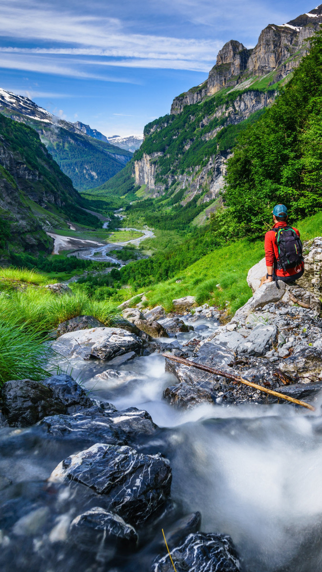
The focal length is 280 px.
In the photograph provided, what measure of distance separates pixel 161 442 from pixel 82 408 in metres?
1.61

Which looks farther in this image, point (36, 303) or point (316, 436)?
point (36, 303)

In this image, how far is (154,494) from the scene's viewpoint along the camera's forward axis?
3678 millimetres

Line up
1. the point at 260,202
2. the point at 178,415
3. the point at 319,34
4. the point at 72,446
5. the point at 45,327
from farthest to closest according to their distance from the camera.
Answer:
1. the point at 319,34
2. the point at 260,202
3. the point at 45,327
4. the point at 178,415
5. the point at 72,446

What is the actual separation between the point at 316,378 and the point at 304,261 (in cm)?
432

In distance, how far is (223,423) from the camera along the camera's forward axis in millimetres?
5492

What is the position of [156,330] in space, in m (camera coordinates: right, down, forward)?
(-0.20, 1.82, 11.66)

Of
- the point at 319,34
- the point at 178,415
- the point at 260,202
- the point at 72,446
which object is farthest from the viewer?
the point at 319,34

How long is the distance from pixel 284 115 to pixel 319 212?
1133 cm

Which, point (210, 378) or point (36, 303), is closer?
point (210, 378)

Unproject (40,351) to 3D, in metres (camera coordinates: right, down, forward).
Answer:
(-2.63, 1.43, 6.16)

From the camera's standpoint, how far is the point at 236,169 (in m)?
25.0

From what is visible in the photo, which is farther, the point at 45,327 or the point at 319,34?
the point at 319,34

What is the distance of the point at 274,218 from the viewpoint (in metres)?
7.97

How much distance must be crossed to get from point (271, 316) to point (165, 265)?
35069 millimetres

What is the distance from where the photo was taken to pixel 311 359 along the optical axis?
6402 millimetres

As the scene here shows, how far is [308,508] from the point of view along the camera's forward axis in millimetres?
3904

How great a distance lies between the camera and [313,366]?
629 cm

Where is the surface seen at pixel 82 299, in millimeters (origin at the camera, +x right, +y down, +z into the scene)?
(-3102, 539, 11195)

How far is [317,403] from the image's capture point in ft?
17.8

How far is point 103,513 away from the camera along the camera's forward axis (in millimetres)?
3275

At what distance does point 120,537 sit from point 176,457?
1666 mm

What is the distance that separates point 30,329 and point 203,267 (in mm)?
18729
